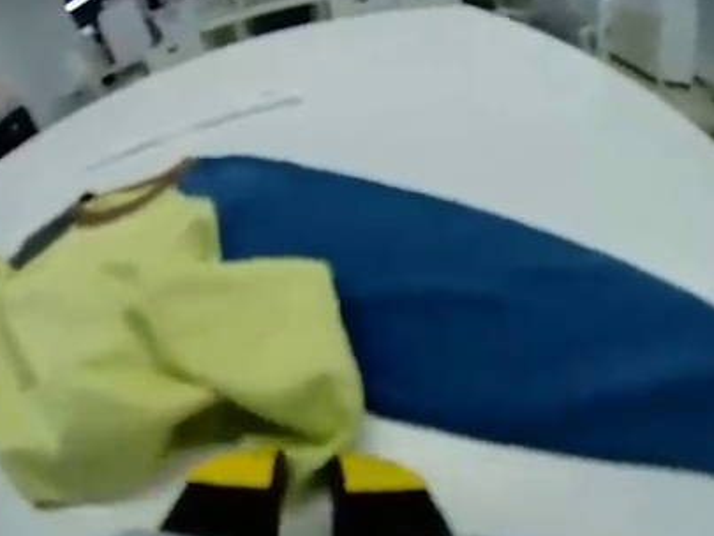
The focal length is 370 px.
Find the distance between pixel [71, 59] and the camera. [inches] Tell me briefly. -> 63.6in, roughly.
Find the distance between pixel [520, 284] and the camera. [inches] Tell me briefly. -> 6.2in, roughly.
Find the distance between pixel [517, 39] and the camera. [inches] Tell me briefly. -> 16.4in, roughly.
Find the distance between pixel [351, 233] and the camera. [inches] Tell me briefly. -> 7.7in, roughly.
Find the distance between the garment at [161, 349] and the camera. [inches] Tell me briefly. -> 5.1in, roughly.
